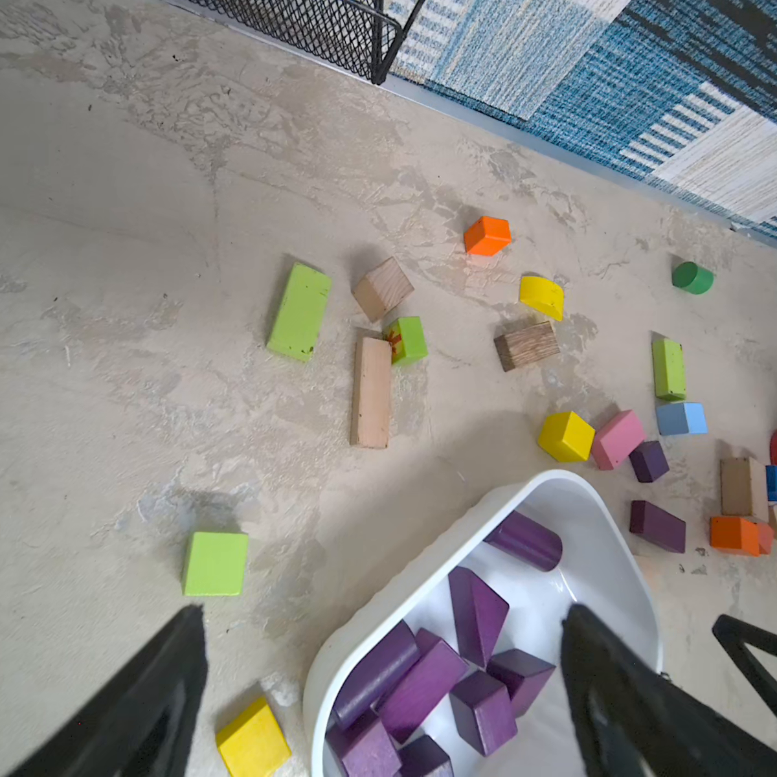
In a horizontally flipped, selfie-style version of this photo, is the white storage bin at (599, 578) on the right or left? Left.
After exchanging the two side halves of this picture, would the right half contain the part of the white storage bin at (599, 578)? No.
